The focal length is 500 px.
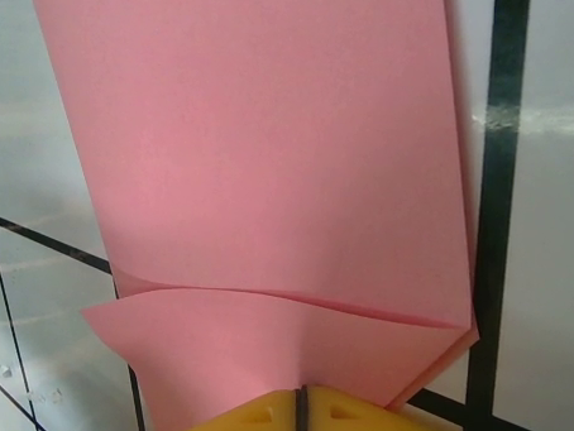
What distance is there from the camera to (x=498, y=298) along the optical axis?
0.213ft

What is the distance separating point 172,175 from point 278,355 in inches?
1.72

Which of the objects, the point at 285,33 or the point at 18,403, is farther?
the point at 18,403

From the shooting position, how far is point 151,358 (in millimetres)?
128

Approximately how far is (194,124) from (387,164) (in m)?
0.043

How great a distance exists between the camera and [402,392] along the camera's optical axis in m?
0.079

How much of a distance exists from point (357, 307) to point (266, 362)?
2.7 cm

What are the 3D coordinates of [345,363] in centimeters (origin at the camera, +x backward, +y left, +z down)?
(-8.4, -1.0, 2.5)

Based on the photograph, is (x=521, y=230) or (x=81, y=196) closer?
(x=521, y=230)

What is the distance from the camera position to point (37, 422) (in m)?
0.228

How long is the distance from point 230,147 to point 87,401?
130 mm

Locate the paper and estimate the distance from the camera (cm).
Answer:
(268,139), 8.6 cm

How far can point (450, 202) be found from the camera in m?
0.066

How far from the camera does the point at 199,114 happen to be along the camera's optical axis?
0.316 feet

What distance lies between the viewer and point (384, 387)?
80 millimetres

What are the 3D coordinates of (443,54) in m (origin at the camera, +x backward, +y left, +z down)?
(-0.062, -0.019, -0.020)

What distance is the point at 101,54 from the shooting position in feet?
0.374

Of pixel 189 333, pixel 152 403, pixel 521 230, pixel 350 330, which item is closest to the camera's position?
pixel 521 230
